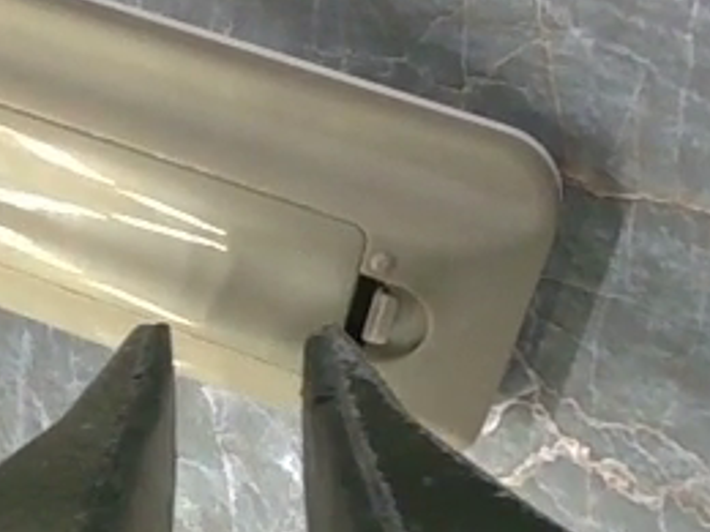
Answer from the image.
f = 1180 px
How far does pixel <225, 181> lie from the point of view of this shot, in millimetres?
153 millimetres
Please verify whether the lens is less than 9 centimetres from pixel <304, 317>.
nope
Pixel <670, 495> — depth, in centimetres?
15.8 centimetres
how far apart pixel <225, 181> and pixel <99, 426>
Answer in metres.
0.053 metres
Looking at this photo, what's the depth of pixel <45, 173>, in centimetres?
15.6 centimetres
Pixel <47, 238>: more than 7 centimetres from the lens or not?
yep
